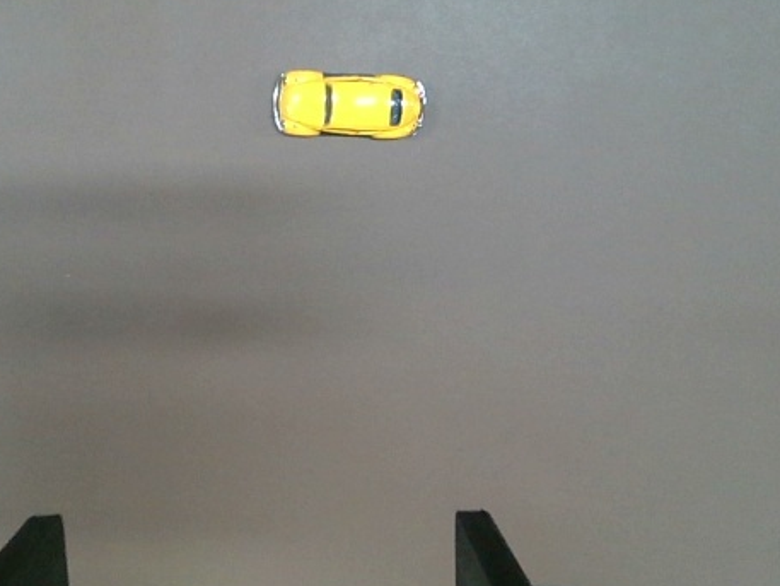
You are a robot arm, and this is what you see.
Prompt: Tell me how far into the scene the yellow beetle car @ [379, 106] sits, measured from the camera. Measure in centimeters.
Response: I'd say 46.7 cm.

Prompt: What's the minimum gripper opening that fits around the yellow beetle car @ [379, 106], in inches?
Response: It measures about 1.7 in.

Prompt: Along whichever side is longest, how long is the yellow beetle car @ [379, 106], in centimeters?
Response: Best guess, 11.0 cm.

